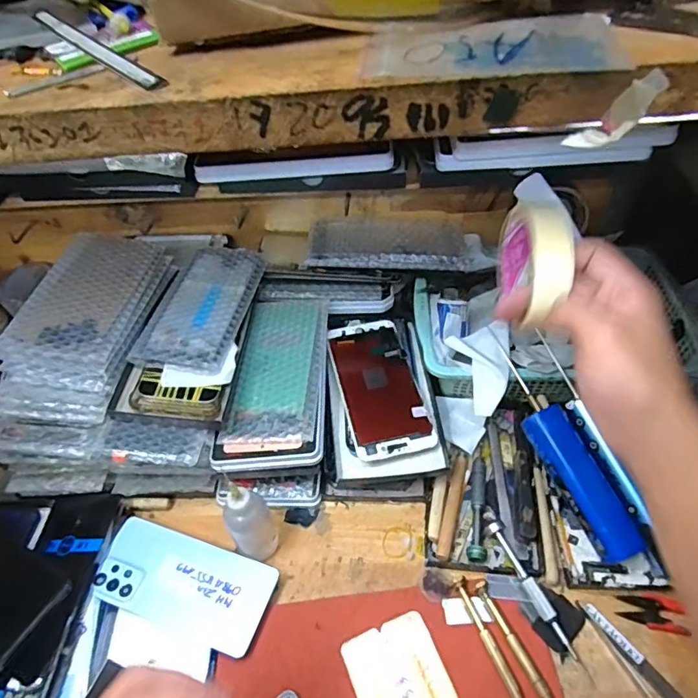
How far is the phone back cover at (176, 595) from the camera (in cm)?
44.5
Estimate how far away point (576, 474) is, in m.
0.428
